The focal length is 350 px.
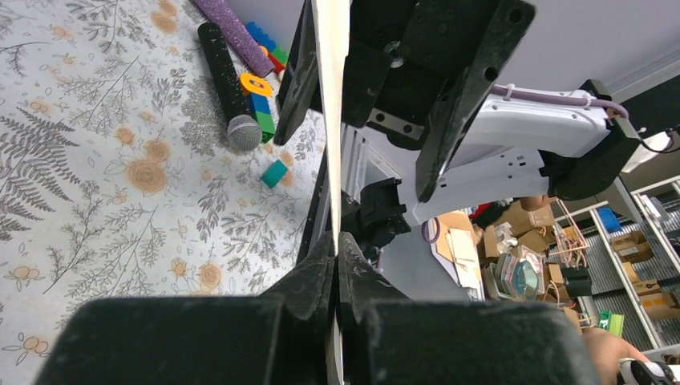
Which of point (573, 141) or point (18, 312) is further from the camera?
point (573, 141)

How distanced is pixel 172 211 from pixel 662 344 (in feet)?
13.161

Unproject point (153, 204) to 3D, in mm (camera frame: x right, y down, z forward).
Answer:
(-222, 10, 404)

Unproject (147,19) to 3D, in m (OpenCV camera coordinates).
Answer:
(-0.295, -0.267, 0.516)

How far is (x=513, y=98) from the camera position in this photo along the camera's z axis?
1.197ft

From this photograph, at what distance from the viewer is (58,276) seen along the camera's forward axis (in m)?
0.313

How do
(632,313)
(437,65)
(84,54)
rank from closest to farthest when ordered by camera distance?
(437,65)
(84,54)
(632,313)

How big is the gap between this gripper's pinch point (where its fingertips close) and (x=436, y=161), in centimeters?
6.3

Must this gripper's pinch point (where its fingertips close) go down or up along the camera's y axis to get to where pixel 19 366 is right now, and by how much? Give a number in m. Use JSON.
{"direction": "down", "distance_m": 0.116}

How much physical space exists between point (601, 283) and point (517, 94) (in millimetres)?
4137

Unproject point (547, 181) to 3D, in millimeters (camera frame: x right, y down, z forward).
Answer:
(265, -19, 441)

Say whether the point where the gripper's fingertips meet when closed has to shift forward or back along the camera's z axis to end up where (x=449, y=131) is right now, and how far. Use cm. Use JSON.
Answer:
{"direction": "forward", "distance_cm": 2.4}

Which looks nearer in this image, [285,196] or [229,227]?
[229,227]

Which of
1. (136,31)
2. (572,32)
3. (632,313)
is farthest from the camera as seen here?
(632,313)

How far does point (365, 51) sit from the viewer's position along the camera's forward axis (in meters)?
0.211

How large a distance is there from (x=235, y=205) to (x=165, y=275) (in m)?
0.138

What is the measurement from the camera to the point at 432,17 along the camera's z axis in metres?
0.196

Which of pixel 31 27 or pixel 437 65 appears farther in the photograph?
pixel 31 27

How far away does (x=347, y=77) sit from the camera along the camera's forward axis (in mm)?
219

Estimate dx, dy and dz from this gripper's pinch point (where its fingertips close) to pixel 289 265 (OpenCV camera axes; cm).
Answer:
(-7.6, 8.3, 36.2)

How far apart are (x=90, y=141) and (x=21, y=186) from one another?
82 mm

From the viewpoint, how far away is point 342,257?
11.0 centimetres

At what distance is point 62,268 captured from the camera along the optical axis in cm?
31.7

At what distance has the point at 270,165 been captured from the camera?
22.20 inches

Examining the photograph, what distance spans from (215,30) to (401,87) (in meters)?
0.469

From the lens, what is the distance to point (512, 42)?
181 millimetres

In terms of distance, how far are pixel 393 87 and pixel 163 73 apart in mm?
409
